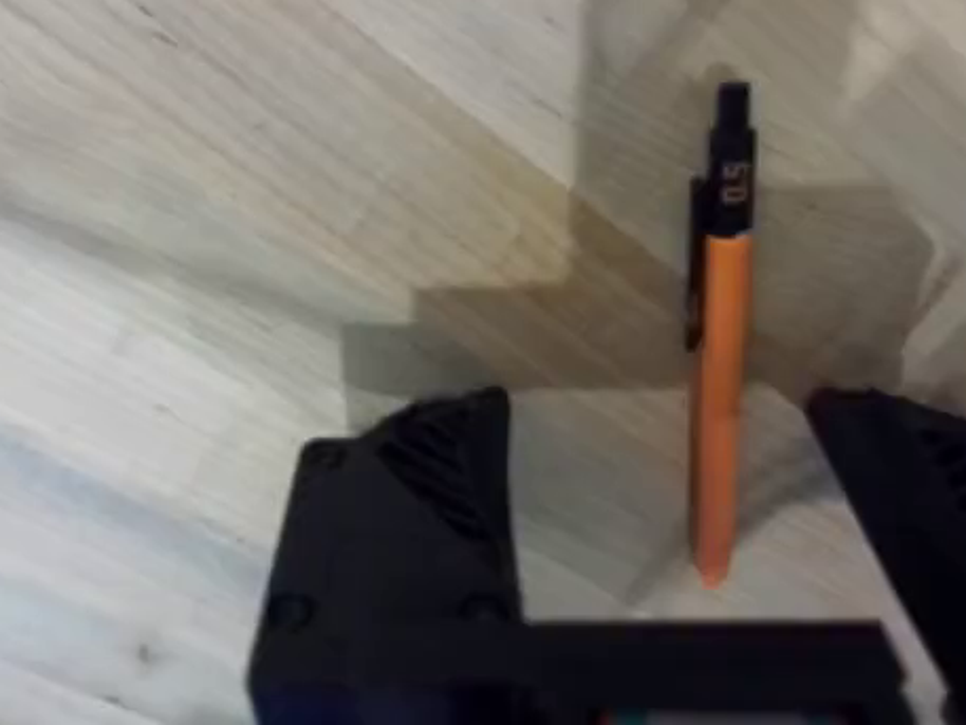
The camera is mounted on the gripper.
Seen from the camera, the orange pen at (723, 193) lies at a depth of 17 cm.
